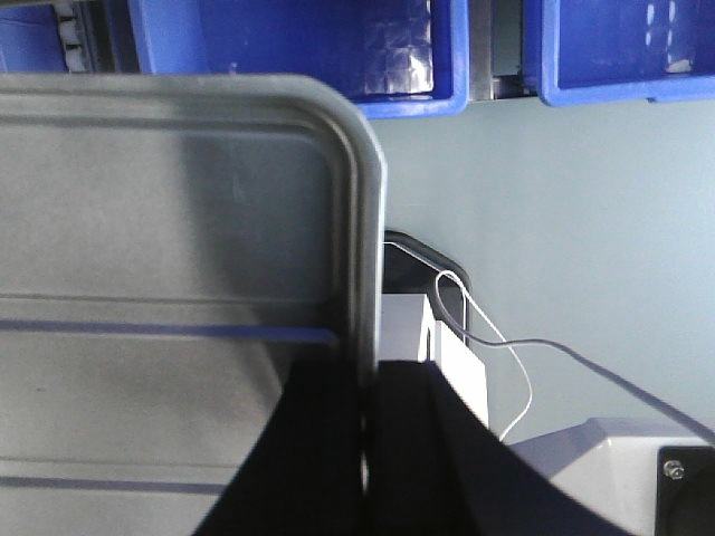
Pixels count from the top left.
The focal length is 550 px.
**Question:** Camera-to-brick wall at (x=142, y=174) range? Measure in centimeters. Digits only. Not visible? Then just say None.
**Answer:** None

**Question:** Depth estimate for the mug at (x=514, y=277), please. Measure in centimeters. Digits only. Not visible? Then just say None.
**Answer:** None

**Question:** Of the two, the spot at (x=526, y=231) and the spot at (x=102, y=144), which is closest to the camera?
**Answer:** spot at (x=102, y=144)

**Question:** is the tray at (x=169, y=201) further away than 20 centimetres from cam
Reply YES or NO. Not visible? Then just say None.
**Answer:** NO

